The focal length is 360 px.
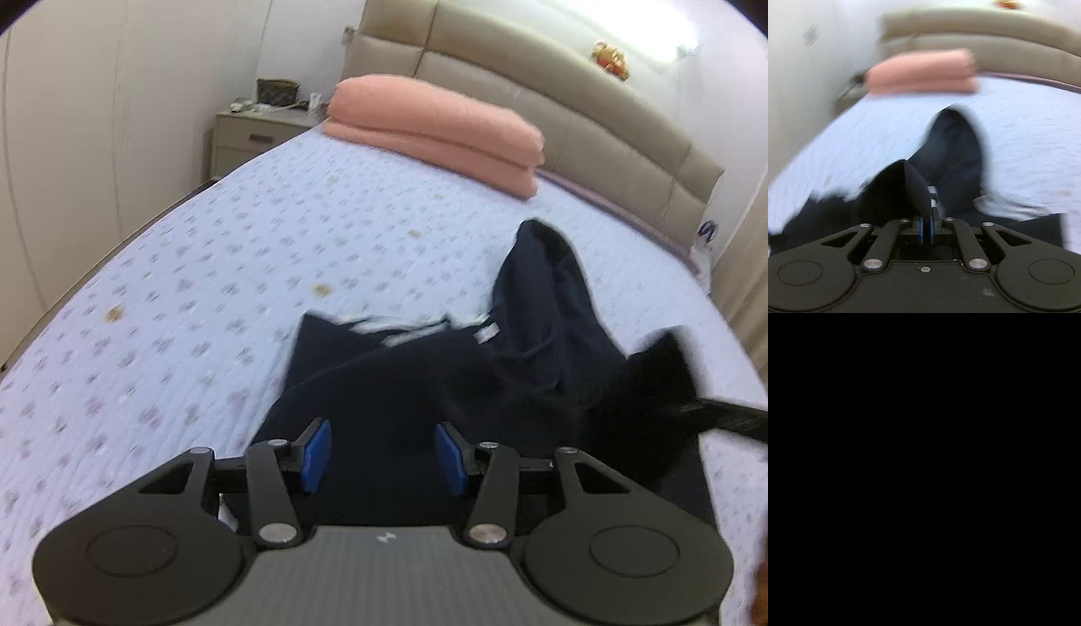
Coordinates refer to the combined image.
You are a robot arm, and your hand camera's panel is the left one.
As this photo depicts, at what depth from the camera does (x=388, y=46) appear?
110.1 cm

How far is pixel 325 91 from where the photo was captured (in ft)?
4.665

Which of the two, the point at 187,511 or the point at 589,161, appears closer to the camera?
the point at 187,511

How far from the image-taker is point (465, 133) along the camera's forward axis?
82.9cm

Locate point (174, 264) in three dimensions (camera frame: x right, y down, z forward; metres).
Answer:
(-0.230, -0.081, 0.340)

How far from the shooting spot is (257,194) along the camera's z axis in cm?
50.2

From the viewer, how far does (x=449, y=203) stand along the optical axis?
0.683 meters

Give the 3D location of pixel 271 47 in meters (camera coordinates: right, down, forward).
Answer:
(-0.556, -1.436, 1.271)

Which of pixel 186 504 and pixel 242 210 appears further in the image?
pixel 242 210

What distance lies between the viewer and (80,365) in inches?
8.69

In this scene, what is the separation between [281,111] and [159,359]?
1.499 metres

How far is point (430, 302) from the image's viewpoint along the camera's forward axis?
417 mm

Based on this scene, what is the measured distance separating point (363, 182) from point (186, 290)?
43.8 centimetres

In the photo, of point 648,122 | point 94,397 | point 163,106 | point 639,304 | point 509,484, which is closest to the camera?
point 509,484

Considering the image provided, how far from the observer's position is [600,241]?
0.891 m

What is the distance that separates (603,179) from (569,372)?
1.392 metres

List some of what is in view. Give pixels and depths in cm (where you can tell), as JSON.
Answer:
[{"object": "dark navy garment", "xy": [480, 376]}, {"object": "pale blue patterned quilt", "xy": [217, 289], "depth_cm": 33.2}, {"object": "folded pink blanket", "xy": [432, 130], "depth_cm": 83.9}, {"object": "nightstand", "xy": [255, 139], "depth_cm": 127.5}, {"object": "beige padded headboard", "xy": [600, 115], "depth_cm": 112.0}]

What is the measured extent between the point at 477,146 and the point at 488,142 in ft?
0.107
